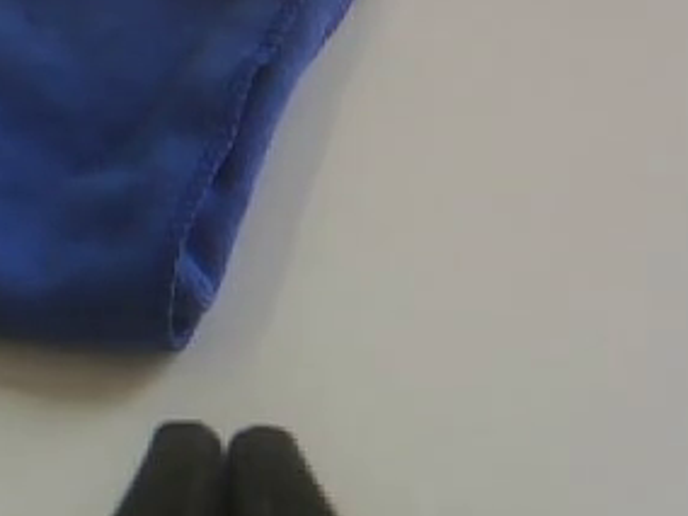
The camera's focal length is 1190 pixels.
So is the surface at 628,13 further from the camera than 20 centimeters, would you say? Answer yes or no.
yes

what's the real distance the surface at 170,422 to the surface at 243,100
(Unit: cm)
Somewhere around 9.8 centimeters.

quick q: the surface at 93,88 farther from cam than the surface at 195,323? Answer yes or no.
yes

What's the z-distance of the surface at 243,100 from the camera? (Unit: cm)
I'd estimate 33.5 centimeters.

